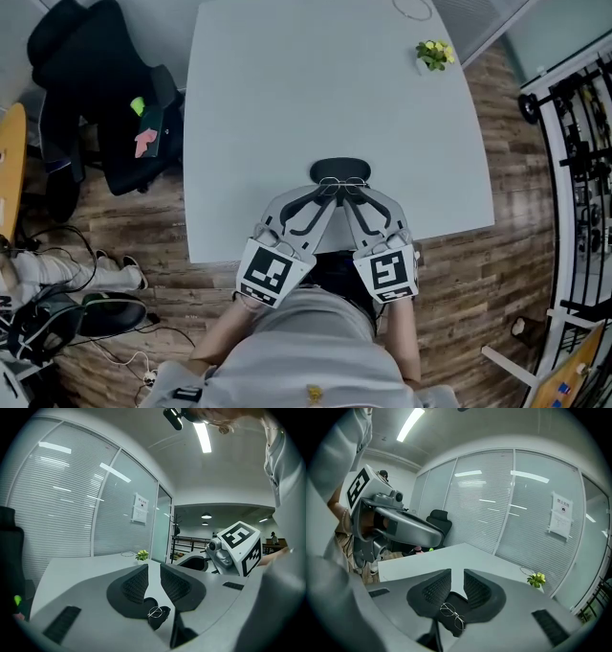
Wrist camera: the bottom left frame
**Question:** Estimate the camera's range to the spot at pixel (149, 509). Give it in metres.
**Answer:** approx. 1.4 metres

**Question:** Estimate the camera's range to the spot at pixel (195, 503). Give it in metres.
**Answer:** approx. 2.0 metres

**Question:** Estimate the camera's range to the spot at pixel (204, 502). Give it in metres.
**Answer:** approx. 1.8 metres

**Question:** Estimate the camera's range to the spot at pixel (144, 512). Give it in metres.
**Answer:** approx. 1.3 metres

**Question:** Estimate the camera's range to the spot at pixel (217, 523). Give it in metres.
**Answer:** approx. 2.8 metres

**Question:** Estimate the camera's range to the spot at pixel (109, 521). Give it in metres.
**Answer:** approx. 0.8 metres

